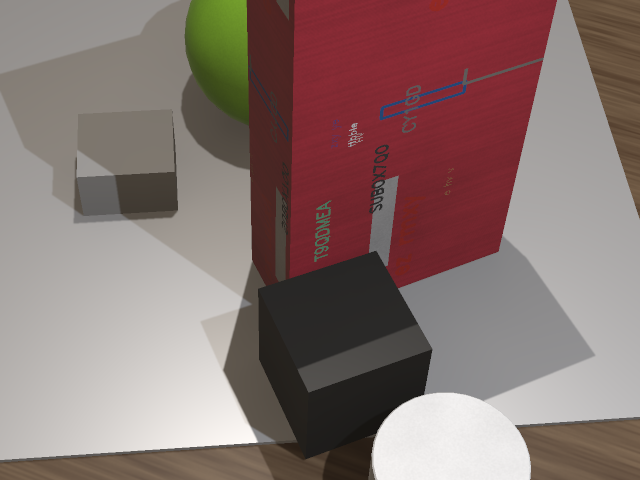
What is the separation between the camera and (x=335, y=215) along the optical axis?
40.7cm

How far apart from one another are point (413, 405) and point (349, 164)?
79mm

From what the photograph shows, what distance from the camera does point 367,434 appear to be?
1.376 feet

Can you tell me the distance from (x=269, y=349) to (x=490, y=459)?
8.4 cm

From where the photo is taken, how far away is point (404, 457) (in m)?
0.382

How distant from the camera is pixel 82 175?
46.0 cm

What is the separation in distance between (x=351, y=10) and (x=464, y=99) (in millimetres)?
66

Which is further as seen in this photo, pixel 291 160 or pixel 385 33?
pixel 291 160

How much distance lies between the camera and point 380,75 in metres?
0.365

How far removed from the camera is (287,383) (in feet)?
1.332

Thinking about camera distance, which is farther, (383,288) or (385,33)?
(383,288)

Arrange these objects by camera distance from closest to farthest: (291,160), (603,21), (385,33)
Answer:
1. (385,33)
2. (291,160)
3. (603,21)

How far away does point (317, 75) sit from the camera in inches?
13.88

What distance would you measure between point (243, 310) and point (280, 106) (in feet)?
0.350

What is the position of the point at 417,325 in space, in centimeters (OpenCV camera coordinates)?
(3.1, 2.7, 39.8)

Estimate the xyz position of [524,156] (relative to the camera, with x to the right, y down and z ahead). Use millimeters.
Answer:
(83, -34, 503)

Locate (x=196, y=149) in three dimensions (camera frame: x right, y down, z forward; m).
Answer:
(-0.050, -0.037, 0.500)

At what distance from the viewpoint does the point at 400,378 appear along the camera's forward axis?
0.399 meters

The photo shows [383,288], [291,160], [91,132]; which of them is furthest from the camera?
[91,132]

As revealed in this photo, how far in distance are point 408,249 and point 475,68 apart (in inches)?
3.31

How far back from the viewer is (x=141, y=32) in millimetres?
542

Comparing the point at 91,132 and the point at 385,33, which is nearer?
the point at 385,33

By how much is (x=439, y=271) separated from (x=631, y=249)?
76mm
